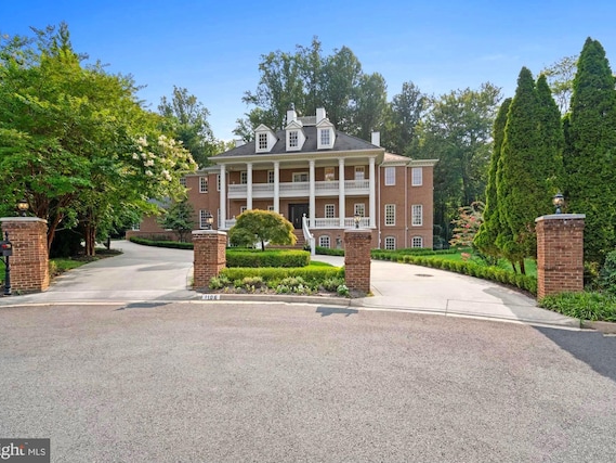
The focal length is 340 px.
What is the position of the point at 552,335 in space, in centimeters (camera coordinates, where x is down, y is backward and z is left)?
(168, -542, -396)

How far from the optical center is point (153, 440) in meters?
2.65

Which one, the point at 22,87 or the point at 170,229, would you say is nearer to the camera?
the point at 22,87

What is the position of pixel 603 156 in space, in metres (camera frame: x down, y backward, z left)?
(-1.72, -7.63, -6.79)

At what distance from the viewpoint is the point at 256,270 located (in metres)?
9.70

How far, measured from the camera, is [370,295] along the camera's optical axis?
859cm

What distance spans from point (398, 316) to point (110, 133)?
1068 cm

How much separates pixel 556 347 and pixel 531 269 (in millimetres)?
8930

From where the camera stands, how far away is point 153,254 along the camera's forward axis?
66.1ft

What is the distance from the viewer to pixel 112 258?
17307 mm

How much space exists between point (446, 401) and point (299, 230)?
76.5ft

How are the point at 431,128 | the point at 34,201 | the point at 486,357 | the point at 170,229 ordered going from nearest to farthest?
the point at 486,357 → the point at 34,201 → the point at 170,229 → the point at 431,128

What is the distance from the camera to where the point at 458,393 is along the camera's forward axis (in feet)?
11.1

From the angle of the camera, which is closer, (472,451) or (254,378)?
(472,451)

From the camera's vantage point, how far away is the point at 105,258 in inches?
681

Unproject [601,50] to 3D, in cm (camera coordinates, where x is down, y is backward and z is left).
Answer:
(-426, -782, -691)

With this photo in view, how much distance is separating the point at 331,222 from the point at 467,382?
21733 mm

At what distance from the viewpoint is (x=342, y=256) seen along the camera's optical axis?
20.3 metres

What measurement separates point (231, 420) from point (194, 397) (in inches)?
24.5

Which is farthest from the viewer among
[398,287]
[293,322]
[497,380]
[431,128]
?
[431,128]

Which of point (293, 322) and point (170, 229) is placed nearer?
point (293, 322)

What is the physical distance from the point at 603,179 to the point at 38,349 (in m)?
11.2

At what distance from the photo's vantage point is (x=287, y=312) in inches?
275
